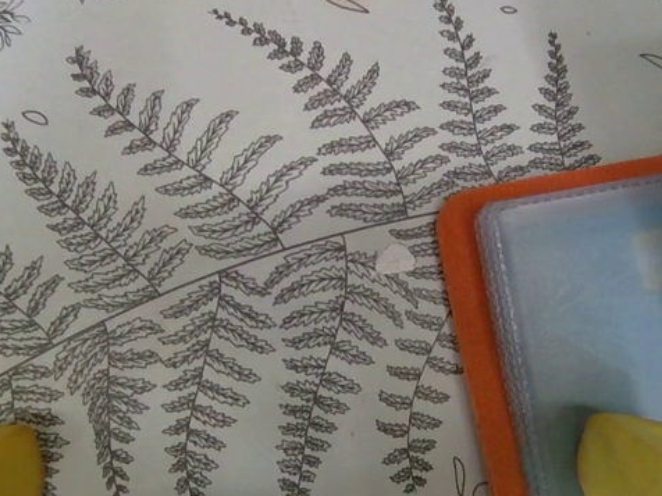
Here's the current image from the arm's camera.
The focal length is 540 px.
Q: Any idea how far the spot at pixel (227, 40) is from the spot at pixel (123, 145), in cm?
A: 2.9
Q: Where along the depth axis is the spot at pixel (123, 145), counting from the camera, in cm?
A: 10.2
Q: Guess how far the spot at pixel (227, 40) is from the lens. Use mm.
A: 107
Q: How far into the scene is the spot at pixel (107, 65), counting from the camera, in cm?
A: 10.4
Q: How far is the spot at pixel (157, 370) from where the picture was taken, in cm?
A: 9.8
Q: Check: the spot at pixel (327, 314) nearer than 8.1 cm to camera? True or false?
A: false
